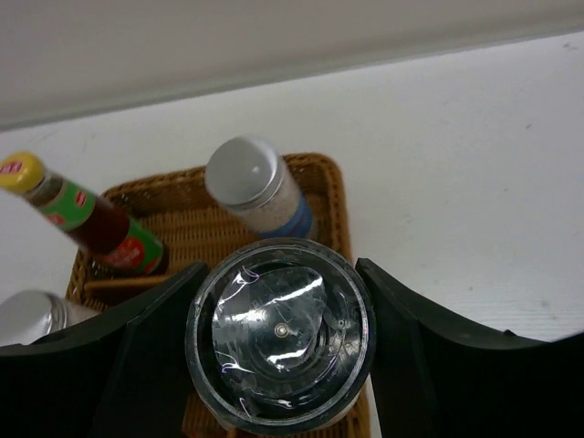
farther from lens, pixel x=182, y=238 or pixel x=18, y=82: pixel x=18, y=82
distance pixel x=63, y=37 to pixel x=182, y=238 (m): 0.346
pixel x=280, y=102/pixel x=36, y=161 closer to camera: pixel x=36, y=161
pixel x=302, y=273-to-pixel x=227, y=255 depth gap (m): 0.291
